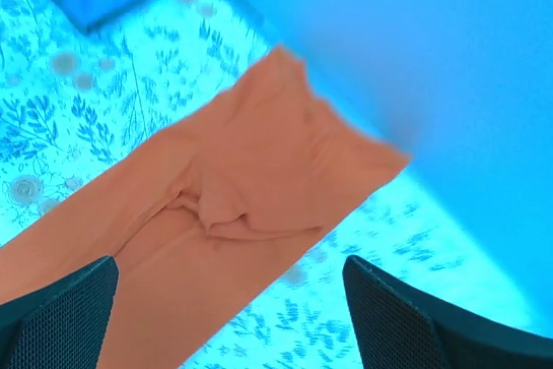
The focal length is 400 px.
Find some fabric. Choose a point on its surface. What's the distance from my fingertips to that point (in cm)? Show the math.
Where the fingertips would meet: pixel (229, 264), depth ≈ 14.9 cm
Fabric: pixel (219, 202), depth ≈ 43.7 cm
Forward = object depth - fingertip depth = 43.7 - 14.9 = 28.8 cm
Right of the fingertips ≈ -1.3 cm
Down from the fingertips ≈ -3.0 cm
Distance = sqrt(forward^2 + right^2 + down^2) = sqrt(28.8^2 + (-1.3)^2 + (-3.0)^2) = 29.0 cm
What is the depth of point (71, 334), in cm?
10.8
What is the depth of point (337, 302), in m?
0.435
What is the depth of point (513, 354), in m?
0.061
